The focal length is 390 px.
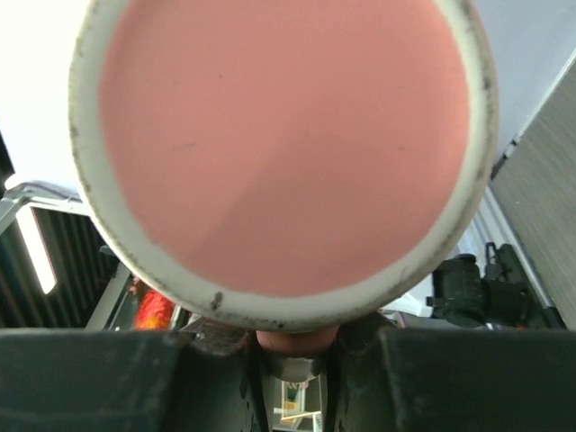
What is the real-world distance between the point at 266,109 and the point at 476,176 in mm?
42

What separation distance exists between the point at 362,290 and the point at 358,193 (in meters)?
0.018

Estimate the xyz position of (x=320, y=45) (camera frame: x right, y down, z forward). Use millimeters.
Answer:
(6, -32, 72)

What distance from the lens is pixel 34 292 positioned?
9.102ft

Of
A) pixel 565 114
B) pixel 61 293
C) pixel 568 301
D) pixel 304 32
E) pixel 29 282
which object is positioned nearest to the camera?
pixel 304 32

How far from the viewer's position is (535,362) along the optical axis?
3.1cm

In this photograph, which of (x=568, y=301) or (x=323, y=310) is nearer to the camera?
(x=323, y=310)

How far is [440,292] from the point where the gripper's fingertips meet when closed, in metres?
0.418

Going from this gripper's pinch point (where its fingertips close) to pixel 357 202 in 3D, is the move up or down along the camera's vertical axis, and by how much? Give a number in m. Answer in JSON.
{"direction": "up", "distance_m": 0.020}

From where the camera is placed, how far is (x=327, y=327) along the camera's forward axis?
2.91 inches

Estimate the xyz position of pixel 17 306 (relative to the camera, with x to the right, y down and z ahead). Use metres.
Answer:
(-1.804, 0.605, 2.662)

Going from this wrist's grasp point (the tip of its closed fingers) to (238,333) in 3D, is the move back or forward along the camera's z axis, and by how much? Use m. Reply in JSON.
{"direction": "back", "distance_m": 0.074}

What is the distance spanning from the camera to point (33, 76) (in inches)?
24.45

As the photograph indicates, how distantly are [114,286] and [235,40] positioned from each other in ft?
12.472

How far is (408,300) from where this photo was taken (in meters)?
0.514

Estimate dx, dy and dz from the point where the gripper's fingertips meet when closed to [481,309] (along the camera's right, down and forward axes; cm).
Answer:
(25.3, 10.6, 35.1)

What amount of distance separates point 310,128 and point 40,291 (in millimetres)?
3278

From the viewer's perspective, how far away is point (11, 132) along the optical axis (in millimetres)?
698

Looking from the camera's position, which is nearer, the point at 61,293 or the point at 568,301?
the point at 568,301

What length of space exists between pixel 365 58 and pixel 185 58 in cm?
3.4

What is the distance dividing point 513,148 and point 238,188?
68.6cm

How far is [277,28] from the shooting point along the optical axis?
73 mm

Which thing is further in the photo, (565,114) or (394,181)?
(565,114)

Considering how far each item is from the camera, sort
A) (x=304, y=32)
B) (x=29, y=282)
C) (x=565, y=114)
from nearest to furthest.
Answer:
(x=304, y=32)
(x=565, y=114)
(x=29, y=282)

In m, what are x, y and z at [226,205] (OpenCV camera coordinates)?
(-0.012, -0.002, 0.074)

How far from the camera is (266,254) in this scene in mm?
74

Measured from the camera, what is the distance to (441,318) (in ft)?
1.690
